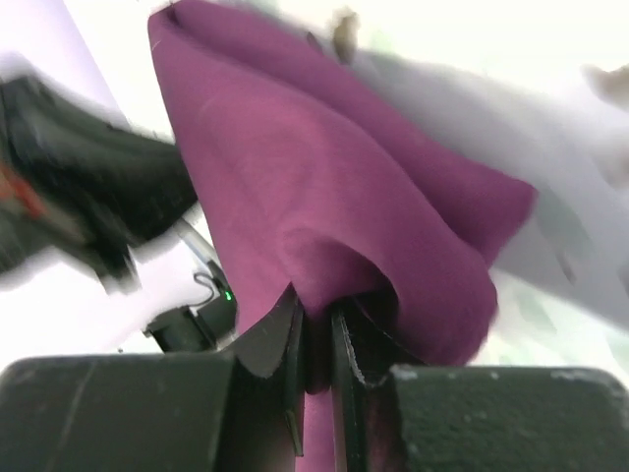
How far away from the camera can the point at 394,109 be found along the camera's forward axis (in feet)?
0.450

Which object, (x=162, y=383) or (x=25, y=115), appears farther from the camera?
(x=25, y=115)

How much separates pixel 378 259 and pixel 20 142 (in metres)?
0.152

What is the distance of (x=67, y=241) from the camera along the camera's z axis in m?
0.186

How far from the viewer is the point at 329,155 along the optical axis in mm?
112

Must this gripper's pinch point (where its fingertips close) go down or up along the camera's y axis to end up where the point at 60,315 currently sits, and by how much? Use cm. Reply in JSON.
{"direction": "down", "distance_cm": 11.8}

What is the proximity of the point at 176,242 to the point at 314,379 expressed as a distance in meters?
0.773

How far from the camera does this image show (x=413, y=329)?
0.110m

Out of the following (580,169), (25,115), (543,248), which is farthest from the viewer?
(25,115)

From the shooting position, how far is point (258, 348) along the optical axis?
0.268ft

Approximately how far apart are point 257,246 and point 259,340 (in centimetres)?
6.4

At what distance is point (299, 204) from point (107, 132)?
12.4cm

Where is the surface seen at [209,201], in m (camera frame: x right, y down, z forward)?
(-0.049, -0.018, 0.167)

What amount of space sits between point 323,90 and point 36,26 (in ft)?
2.011

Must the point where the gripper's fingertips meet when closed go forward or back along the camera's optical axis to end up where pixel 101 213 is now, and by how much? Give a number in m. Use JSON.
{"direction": "forward", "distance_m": 0.044}

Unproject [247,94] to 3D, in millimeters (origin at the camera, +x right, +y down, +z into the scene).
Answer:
(-25, -50, 131)

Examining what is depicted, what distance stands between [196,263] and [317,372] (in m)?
0.762

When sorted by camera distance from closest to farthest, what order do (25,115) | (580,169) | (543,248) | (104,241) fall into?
1. (580,169)
2. (543,248)
3. (25,115)
4. (104,241)

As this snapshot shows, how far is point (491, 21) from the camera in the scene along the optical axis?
9.5cm

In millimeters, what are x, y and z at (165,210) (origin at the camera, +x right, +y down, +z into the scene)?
(-88, -18, 217)

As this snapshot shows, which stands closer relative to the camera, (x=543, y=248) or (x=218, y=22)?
(x=543, y=248)

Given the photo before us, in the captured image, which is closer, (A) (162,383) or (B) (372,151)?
(A) (162,383)

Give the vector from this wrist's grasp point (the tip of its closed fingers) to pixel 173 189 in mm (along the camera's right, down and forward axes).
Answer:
(-82, -47, 66)

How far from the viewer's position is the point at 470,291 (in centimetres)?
11.3

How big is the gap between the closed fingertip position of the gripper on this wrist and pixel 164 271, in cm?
75.7

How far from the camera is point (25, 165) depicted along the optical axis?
15.7 cm

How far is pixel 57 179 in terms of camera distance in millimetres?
170
